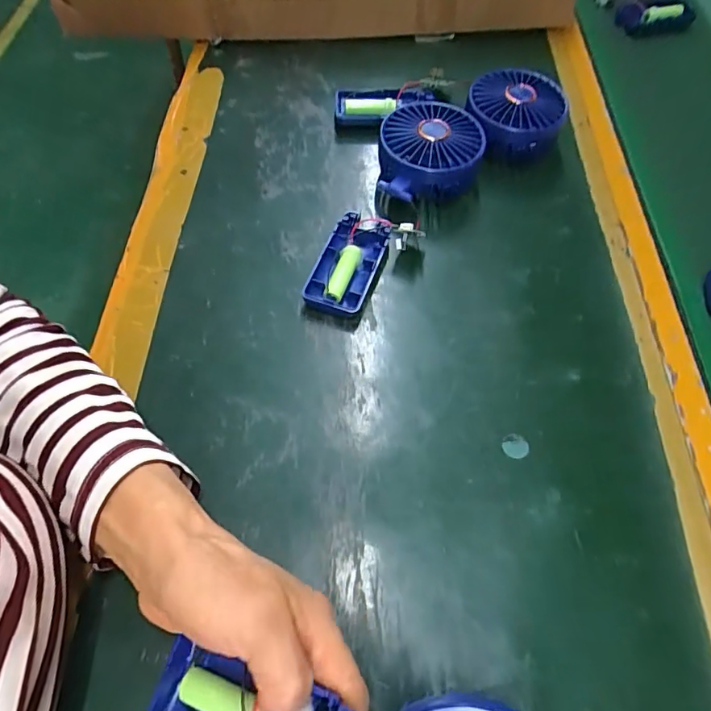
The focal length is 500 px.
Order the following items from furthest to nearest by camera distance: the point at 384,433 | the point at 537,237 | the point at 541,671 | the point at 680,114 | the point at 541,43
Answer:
the point at 680,114 > the point at 541,43 > the point at 537,237 > the point at 384,433 > the point at 541,671

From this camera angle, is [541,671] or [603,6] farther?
[603,6]

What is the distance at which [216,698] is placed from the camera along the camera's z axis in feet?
0.716

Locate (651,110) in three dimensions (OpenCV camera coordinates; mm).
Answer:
(387, -319, 655)

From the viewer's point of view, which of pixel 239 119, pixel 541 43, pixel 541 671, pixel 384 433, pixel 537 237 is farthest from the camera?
pixel 541 43

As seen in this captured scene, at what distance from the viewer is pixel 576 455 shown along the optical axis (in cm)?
32.5

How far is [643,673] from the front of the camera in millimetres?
265

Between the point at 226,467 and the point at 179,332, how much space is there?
0.113 meters

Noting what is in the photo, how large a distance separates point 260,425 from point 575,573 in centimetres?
20.9

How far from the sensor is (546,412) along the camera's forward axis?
34.5 centimetres

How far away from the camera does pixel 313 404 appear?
0.336m

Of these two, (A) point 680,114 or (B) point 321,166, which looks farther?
(A) point 680,114

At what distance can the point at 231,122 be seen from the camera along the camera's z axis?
49.5cm

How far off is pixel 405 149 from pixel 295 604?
1.139 feet

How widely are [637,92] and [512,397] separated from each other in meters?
0.524

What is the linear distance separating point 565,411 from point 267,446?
203 millimetres

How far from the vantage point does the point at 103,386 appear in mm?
271

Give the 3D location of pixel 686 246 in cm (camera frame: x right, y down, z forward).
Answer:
(49.8, -16.5, 75.6)

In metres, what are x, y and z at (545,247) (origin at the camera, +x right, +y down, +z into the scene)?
(0.158, -0.089, 0.417)

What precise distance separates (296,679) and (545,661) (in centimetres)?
15.7

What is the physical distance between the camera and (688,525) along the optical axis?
300 millimetres

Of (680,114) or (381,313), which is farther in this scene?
(680,114)

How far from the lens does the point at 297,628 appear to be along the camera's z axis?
19.7 centimetres
